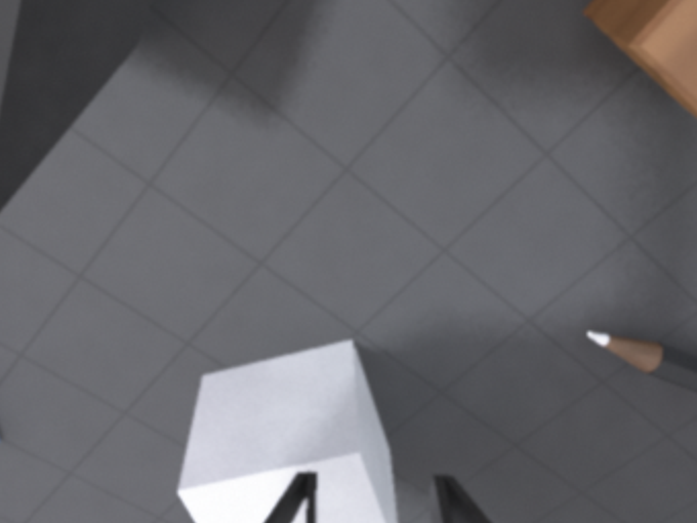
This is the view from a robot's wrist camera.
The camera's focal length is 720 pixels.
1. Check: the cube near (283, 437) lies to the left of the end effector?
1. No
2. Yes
2. Yes
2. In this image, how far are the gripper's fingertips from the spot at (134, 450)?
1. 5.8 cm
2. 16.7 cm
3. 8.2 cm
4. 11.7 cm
3. 8.2 cm
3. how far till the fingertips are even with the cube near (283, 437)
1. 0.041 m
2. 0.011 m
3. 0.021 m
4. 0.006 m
3. 0.021 m
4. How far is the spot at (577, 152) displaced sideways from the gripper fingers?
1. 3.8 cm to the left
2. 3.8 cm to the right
2. 3.8 cm to the right
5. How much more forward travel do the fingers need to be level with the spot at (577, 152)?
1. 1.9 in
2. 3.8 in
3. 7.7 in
1. 1.9 in
